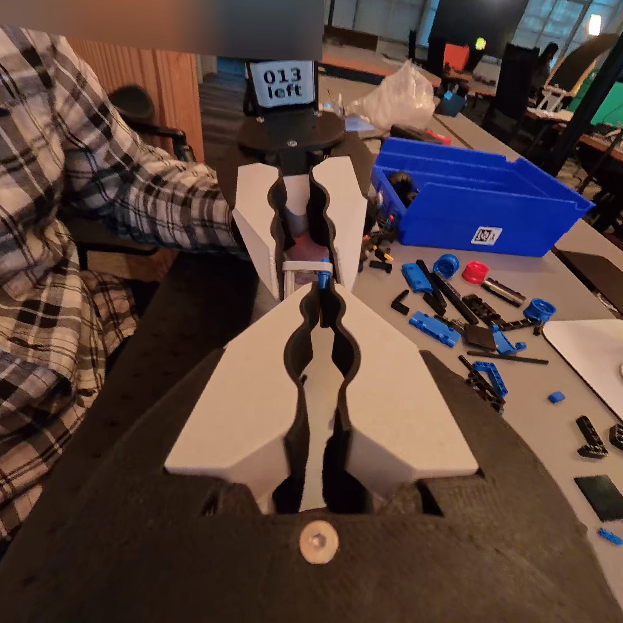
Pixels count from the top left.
The black beam at (325,310) has a depth from the camera of 5.2 inches.
Comparing the spot at pixel (564,374) with the spot at pixel (142,423), the object at greater depth is the spot at pixel (564,374).
Relative to the camera, the spot at pixel (1,317) sits at a depth of 9.1 inches.
In this image, the depth of the spot at pixel (234,346) is roughly 3.8 inches.
The image puts the spot at pixel (468,340) at a depth of 13.9 inches.
A string stretched from the spot at pixel (234,346) to the spot at pixel (468,340) would measure 12.8 inches.
